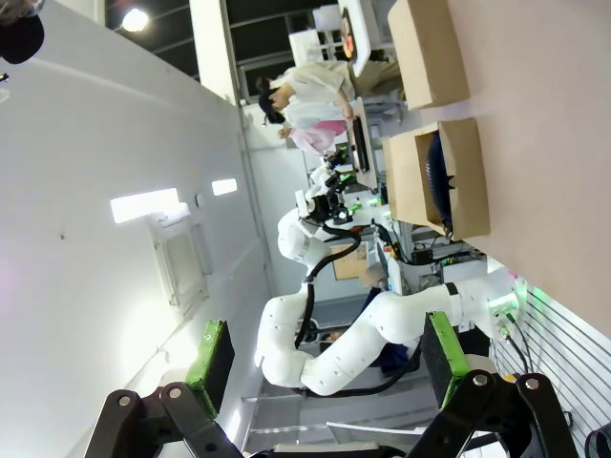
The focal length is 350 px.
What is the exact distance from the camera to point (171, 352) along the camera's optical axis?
2360mm

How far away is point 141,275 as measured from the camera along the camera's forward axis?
89.16 inches

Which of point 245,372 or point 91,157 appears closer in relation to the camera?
point 91,157

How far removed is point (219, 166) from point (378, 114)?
6.586ft

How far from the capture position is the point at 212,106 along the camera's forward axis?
4225 mm

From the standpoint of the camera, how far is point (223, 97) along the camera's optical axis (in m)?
4.991

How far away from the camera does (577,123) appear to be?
320mm

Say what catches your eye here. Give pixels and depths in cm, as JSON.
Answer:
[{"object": "box", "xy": [458, 182], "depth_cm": 63.7}]

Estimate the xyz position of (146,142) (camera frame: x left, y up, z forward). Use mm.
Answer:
(1291, 757, 2563)

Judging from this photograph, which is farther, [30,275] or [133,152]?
[133,152]

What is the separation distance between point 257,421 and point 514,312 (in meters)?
3.695

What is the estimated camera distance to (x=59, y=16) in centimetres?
147.1

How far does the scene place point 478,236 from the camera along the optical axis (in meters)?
0.718

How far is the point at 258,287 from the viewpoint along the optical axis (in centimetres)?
491.1

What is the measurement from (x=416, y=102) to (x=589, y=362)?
66.5 centimetres

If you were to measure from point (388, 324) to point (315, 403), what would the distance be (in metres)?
3.617

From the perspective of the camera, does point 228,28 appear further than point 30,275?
Yes

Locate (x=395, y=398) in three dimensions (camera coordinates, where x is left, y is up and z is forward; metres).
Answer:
(-1.106, -1.996, 3.872)
